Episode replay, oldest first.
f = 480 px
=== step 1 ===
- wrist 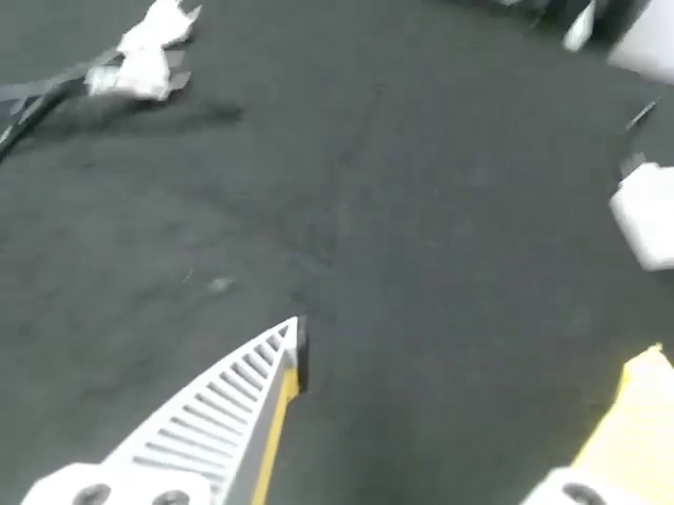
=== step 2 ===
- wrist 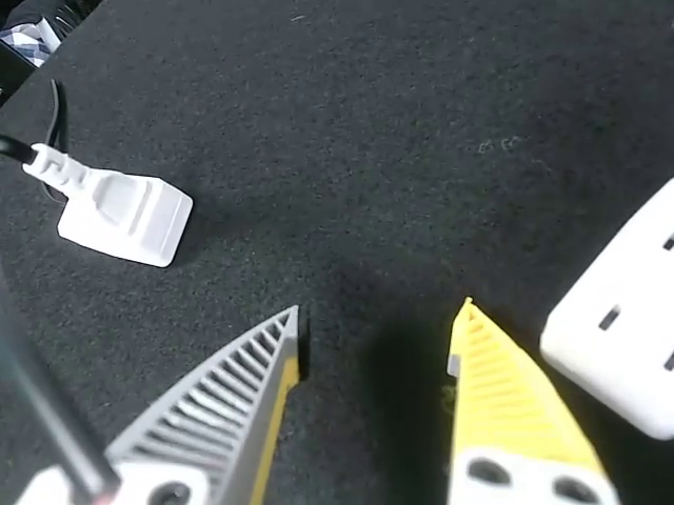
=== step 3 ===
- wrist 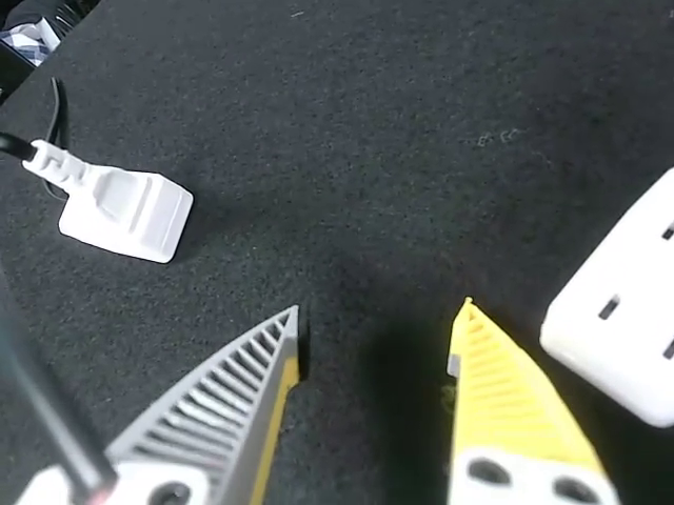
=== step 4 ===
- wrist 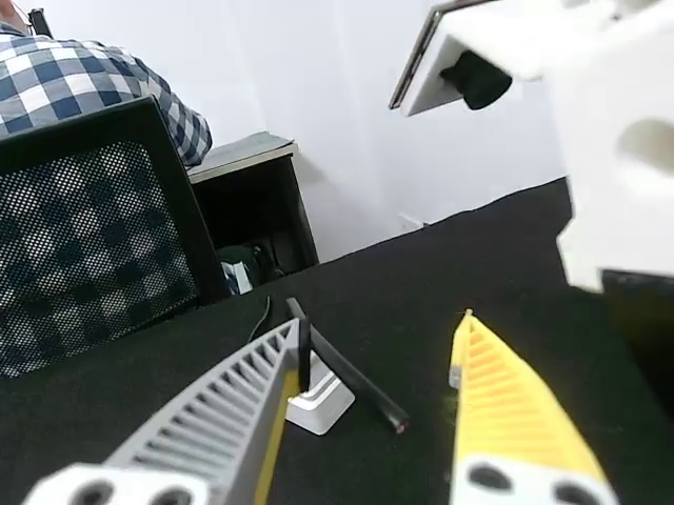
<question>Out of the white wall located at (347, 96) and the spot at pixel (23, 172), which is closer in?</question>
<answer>The spot at pixel (23, 172)</answer>
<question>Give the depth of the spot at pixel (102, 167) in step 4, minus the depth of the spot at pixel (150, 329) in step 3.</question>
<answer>33.0 cm</answer>
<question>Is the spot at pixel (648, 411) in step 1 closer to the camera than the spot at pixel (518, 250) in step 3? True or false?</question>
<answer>True</answer>
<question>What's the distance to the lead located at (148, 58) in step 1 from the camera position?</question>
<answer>Roughly 24.8 cm</answer>
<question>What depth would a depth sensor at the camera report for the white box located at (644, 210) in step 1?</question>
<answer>Roughly 24.7 cm</answer>
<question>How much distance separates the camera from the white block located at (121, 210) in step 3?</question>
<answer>Roughly 15.6 cm</answer>
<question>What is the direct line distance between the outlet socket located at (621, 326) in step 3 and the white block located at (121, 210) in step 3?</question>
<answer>Roughly 14.2 cm</answer>
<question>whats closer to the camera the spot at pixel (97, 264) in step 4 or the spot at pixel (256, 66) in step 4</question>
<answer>The spot at pixel (97, 264) in step 4</answer>
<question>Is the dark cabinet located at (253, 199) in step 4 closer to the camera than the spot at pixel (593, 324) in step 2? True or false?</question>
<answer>False</answer>
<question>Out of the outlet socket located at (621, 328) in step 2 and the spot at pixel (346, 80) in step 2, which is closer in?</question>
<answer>The outlet socket located at (621, 328) in step 2</answer>
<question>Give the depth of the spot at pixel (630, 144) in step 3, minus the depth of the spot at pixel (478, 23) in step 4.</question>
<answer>2.2 cm</answer>
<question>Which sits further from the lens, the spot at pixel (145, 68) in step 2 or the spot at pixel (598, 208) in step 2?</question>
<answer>The spot at pixel (145, 68) in step 2</answer>
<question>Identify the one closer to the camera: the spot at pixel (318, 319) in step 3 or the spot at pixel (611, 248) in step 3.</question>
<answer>The spot at pixel (611, 248) in step 3</answer>
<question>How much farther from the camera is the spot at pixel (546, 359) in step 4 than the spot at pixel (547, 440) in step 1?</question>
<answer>5.7 cm</answer>
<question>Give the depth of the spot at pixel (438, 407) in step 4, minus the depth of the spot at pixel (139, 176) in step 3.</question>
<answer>7.3 cm</answer>
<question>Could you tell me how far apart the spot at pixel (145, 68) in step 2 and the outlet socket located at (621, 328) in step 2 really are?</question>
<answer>Roughly 23.2 cm</answer>
